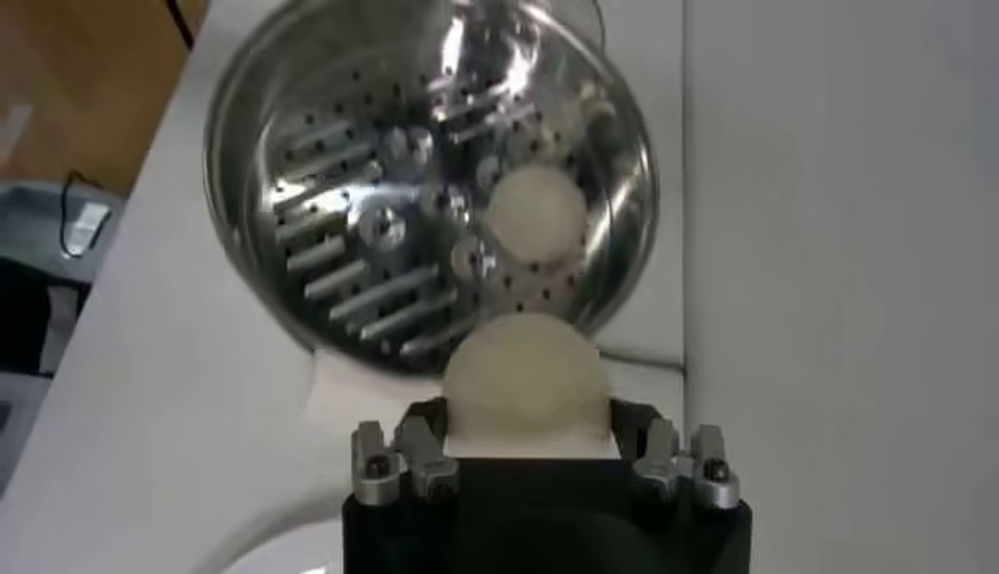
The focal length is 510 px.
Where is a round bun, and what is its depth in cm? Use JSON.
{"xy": [536, 211], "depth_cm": 36.8}
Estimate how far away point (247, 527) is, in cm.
43.3
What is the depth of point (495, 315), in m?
0.385
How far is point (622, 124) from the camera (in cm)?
37.1
